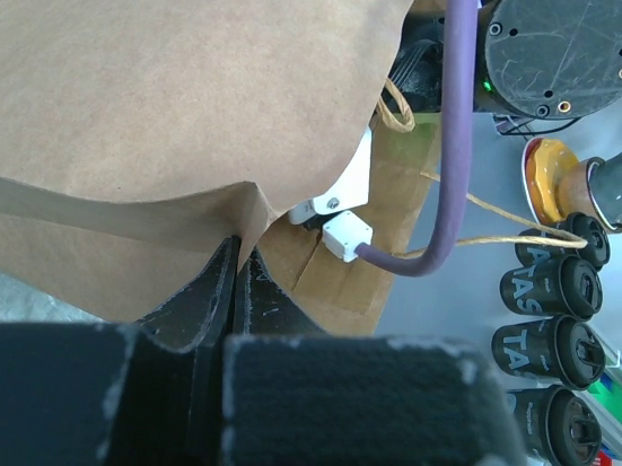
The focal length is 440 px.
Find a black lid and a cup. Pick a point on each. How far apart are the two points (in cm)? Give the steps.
Black lid: pixel (580, 282), depth ≈ 57.6 cm
Cup: pixel (558, 286), depth ≈ 57.3 cm
Difference across the image ≈ 3.3 cm
Depth difference = 57.6 − 57.3 = 0.3 cm
Distance = √(difference across the image² + depth difference²) = √(3.3² + 0.3²) = 3.3 cm
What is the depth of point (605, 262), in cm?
62.2
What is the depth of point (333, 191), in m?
0.21
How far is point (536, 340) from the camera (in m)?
0.55
